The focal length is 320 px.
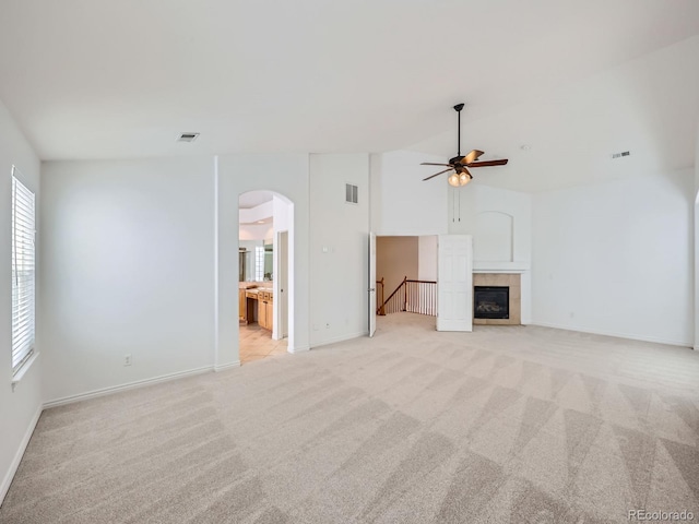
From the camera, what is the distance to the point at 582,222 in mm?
6926

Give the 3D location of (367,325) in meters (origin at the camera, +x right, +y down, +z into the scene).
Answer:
(0.37, 1.31, 6.61)

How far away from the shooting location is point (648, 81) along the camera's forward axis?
3.67m

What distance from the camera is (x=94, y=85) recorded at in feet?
7.08

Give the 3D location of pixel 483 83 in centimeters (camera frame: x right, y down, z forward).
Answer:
(142, -190, 343)

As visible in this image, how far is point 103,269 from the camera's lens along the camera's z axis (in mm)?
3727

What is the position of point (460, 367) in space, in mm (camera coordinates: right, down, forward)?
(1594, 1516, 4641)

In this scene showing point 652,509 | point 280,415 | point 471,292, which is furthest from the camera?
point 471,292

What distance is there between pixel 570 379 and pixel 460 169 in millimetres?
3111

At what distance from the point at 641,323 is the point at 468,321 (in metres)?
3.13

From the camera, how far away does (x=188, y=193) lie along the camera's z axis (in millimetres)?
4273

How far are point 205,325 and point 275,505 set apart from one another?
9.59 ft

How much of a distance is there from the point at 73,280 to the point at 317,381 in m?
3.00

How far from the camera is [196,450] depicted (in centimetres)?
265

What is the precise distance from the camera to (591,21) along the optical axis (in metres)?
2.52

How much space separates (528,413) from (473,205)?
539 centimetres

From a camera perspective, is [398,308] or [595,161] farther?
[398,308]

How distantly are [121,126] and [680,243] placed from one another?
8494mm

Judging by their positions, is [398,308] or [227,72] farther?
[398,308]

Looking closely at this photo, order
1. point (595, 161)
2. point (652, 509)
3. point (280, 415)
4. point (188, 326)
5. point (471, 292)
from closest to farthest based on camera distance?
point (652, 509), point (280, 415), point (188, 326), point (595, 161), point (471, 292)

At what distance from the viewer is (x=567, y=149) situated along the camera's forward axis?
18.0 ft

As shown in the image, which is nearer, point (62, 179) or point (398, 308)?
point (62, 179)

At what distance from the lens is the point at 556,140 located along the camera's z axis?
5246 millimetres
